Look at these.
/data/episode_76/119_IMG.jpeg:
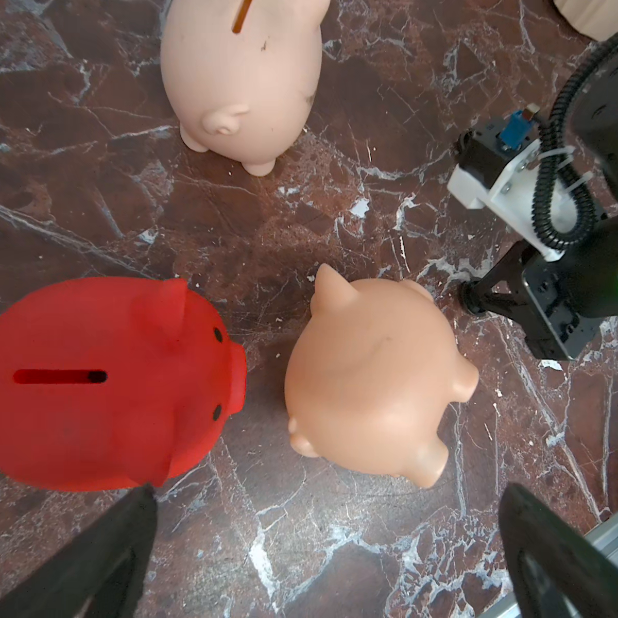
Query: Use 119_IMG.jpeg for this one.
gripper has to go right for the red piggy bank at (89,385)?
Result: Nope.
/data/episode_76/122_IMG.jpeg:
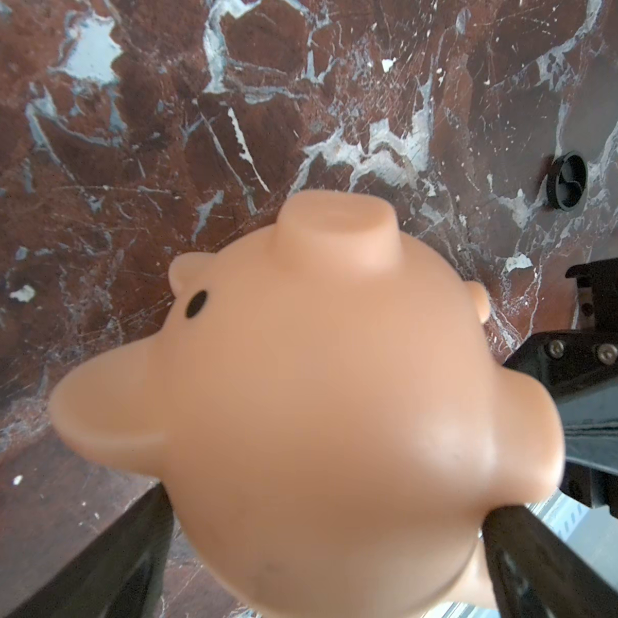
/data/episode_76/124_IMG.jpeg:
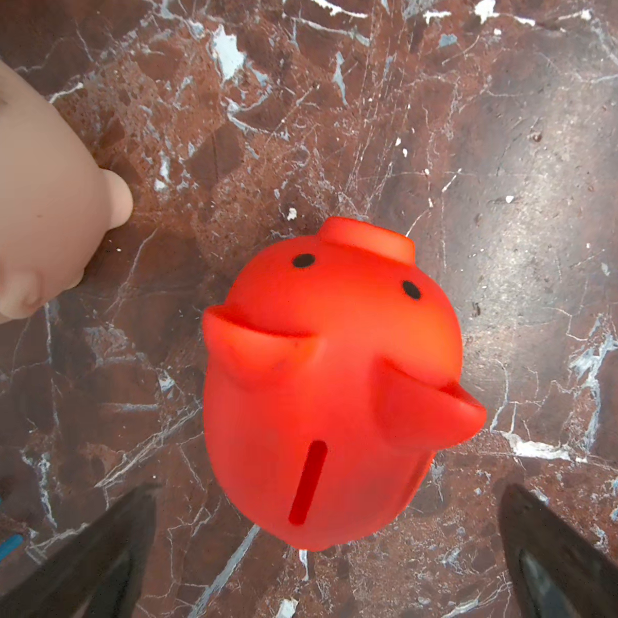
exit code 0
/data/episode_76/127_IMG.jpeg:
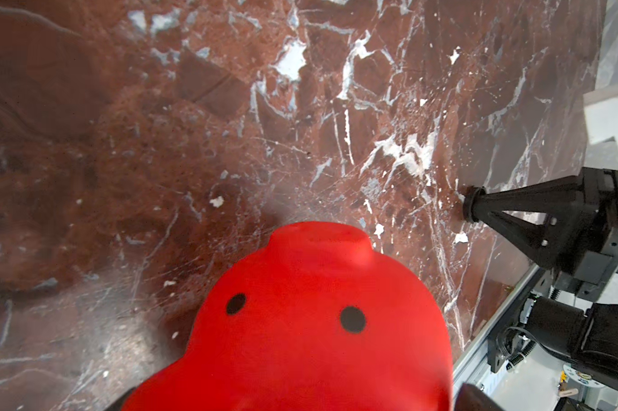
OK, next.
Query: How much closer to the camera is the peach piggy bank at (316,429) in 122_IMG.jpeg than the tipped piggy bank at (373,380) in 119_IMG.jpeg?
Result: 114 millimeters.
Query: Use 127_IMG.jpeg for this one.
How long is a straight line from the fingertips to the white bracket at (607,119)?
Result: 264 millimeters.
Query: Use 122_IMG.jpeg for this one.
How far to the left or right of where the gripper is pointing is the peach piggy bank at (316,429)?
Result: Left 2 millimeters.
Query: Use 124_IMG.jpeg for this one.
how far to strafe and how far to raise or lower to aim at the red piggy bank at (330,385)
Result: Right 1 millimeter, up 22 millimeters.
